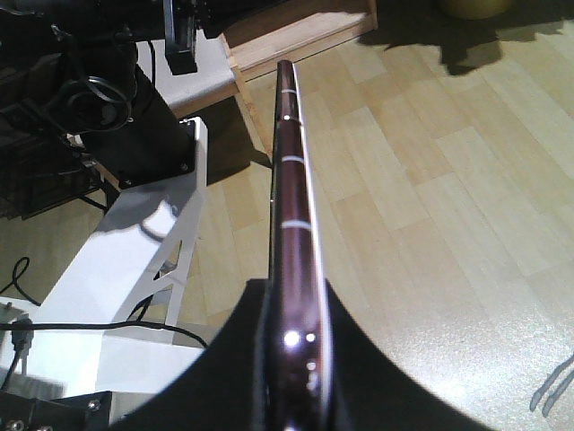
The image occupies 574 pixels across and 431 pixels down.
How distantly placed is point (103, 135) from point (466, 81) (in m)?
1.351

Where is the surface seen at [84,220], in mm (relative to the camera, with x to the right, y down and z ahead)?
(-738, 69, 1610)

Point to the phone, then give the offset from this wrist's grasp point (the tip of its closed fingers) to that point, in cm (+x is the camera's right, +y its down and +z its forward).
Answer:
(289, 179), offset (0.0, -3.6, 0.0)

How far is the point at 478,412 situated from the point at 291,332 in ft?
3.521

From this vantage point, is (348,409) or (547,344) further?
(547,344)

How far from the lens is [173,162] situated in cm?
52.8

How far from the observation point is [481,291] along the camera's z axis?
1120 millimetres

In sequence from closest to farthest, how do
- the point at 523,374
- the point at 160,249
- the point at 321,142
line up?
the point at 160,249 → the point at 523,374 → the point at 321,142

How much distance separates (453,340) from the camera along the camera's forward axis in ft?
3.516

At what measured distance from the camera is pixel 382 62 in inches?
65.19

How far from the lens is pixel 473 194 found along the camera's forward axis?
1271mm

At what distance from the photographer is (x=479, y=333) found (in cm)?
106.6

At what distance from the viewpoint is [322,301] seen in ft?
0.295

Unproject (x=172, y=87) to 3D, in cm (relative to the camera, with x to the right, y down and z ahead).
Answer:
(-31.8, -31.1, 121.6)

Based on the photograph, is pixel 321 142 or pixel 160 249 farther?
pixel 321 142

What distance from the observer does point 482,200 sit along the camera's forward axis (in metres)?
1.254

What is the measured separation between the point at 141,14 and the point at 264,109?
4.421ft

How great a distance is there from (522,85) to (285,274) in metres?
1.580
